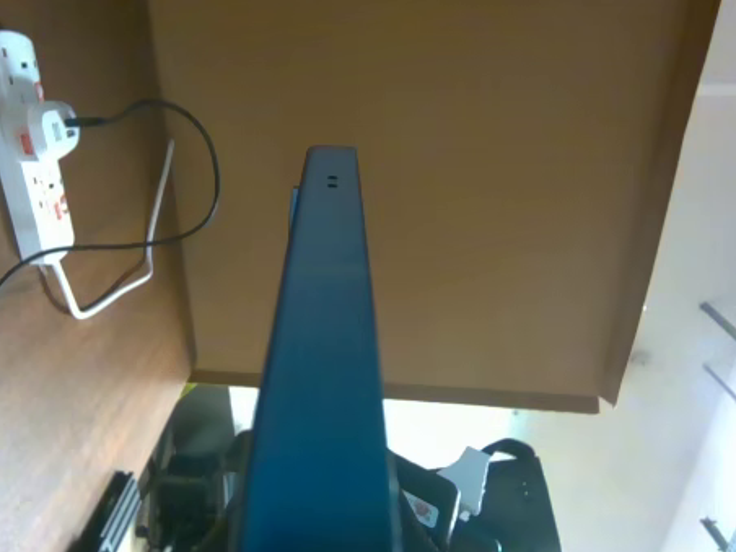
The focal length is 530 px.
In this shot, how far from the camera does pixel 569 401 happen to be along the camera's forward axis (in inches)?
39.78

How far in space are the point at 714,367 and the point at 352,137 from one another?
2.522 metres

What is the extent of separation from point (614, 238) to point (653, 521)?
2777mm

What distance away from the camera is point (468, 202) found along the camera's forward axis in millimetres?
873

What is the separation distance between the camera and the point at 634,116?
2.687ft

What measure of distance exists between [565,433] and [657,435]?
17.89 inches

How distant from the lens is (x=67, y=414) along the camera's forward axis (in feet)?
1.857

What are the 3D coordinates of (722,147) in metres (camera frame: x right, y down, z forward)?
(1.413, -0.515, 2.194)

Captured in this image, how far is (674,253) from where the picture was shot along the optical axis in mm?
2393

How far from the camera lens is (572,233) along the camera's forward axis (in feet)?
2.933

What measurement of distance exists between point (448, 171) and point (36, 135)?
59.3 cm

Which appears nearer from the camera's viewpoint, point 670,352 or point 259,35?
point 259,35

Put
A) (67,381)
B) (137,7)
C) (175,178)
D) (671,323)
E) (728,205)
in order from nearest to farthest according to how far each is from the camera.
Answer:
(67,381)
(137,7)
(175,178)
(728,205)
(671,323)

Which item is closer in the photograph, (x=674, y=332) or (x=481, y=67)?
(x=481, y=67)

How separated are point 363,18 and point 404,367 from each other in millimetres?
599

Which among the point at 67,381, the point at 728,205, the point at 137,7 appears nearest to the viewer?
the point at 67,381

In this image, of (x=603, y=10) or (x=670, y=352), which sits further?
(x=670, y=352)

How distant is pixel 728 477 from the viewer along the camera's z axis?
109.01 inches

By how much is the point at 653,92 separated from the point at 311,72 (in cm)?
50.9

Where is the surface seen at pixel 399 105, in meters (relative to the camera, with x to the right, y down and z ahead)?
(0.047, -0.262, 0.813)

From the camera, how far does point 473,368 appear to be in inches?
39.40

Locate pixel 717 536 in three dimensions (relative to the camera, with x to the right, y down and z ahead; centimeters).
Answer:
(168.1, 125.9, 264.9)

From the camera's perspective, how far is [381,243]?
903 mm
